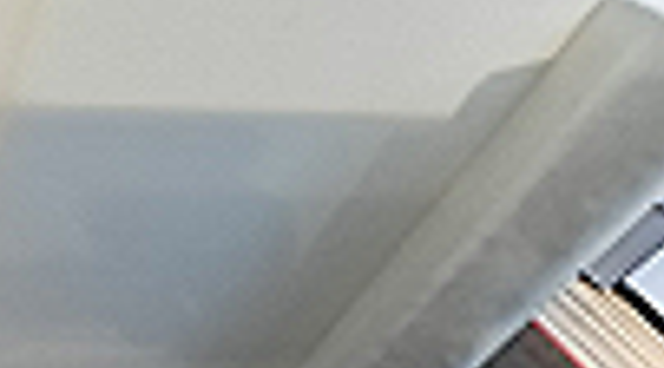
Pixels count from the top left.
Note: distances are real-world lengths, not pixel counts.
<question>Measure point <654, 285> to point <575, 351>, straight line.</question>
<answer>1.09 metres</answer>
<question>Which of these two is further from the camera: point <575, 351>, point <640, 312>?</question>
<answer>point <640, 312></answer>
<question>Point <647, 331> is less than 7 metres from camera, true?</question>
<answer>yes</answer>
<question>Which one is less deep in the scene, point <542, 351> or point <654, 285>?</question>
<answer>point <542, 351></answer>
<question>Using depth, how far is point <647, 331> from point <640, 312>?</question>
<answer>0.16 metres</answer>
